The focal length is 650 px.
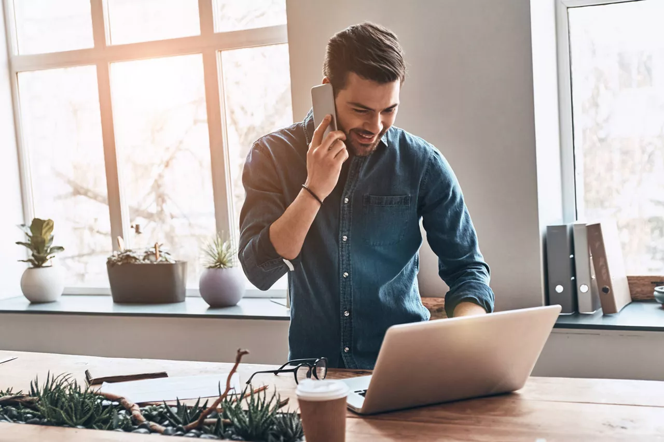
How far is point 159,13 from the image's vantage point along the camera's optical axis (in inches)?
137

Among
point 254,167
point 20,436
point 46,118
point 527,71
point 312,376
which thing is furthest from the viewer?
point 46,118

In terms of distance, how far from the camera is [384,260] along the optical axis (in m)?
1.79

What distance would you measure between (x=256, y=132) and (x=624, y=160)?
5.74 feet

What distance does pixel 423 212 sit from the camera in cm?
185

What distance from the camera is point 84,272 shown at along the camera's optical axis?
3.78 meters

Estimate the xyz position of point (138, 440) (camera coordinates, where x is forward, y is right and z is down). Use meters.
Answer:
(1.13, -0.34, 0.38)

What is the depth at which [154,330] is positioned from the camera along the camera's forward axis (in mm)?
3152

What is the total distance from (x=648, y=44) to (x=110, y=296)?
9.81 ft

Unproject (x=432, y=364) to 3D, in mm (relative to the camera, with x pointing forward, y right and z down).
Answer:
(1181, 184, 261)

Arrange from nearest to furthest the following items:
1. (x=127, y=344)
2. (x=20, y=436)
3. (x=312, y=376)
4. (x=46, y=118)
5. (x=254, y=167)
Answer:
(x=20, y=436)
(x=312, y=376)
(x=254, y=167)
(x=127, y=344)
(x=46, y=118)

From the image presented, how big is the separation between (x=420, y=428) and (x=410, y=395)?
8 cm

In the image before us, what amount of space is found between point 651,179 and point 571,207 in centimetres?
34

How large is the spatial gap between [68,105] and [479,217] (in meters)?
2.51

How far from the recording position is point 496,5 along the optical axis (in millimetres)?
2488

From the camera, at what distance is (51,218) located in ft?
12.4

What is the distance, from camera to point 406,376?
3.88 feet

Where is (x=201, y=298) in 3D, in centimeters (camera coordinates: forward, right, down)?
(343, -69, 41)

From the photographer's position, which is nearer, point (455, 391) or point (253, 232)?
point (455, 391)

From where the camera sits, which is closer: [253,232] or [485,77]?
[253,232]

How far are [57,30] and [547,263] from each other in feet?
9.78

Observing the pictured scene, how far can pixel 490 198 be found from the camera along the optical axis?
2562 millimetres

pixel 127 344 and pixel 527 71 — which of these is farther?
pixel 127 344
